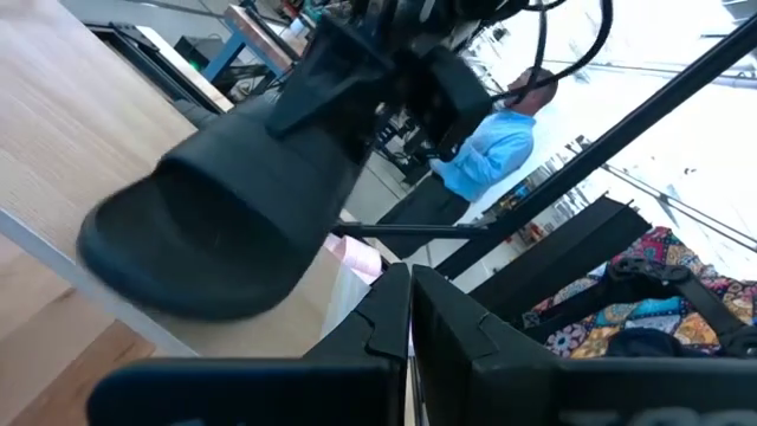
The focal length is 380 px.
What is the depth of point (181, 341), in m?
0.195
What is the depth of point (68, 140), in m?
0.228
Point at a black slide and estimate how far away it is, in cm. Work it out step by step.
Location: (201, 240)
Edges: (144, 304), (291, 134)
Apparent span = sqrt((291 - 144)^2 + (304 - 134)^2) = 225 px
True span: about 11.7 cm
Distance = focal length * true span / apparent span = 380 * 11.7 / 225 = 19.8 cm
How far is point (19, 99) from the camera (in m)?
0.220
